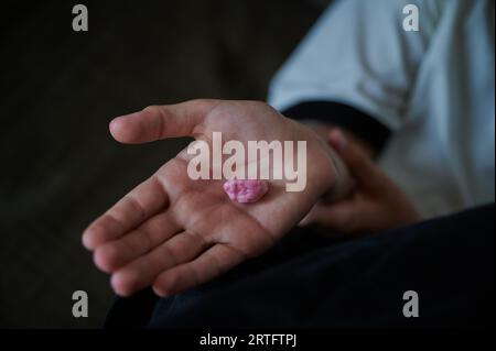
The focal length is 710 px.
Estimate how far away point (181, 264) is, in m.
0.426
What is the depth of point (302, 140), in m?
0.492
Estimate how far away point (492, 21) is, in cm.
59.7
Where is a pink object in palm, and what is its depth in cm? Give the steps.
Position in the image: (246, 189)
Endpoints: (224, 190), (268, 189)
Apparent size = sqrt((268 - 224)^2 + (190 - 189)^2) = 44 px
Real size: about 2.8 cm
Depth = focal length * real size / apparent size = 710 * 2.8 / 44 = 45.2 cm
